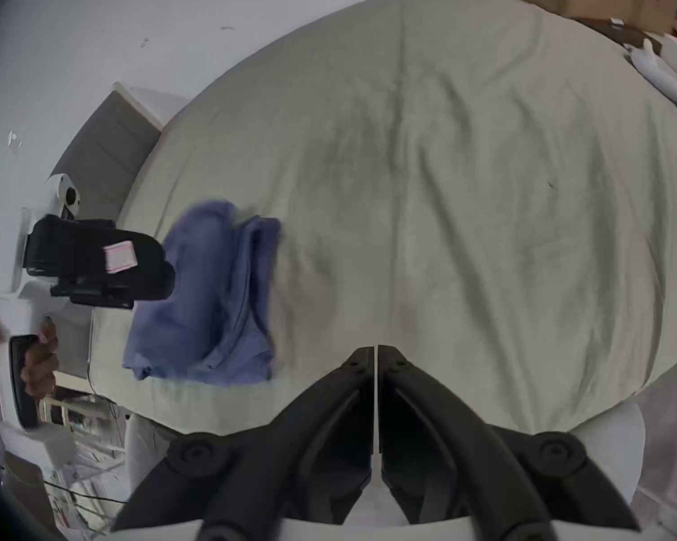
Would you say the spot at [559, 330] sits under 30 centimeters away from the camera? yes
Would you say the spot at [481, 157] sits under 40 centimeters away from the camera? yes
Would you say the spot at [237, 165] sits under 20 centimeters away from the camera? no
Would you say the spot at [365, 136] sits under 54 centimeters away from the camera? yes
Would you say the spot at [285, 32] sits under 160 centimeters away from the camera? yes
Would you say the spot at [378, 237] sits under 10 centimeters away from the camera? no
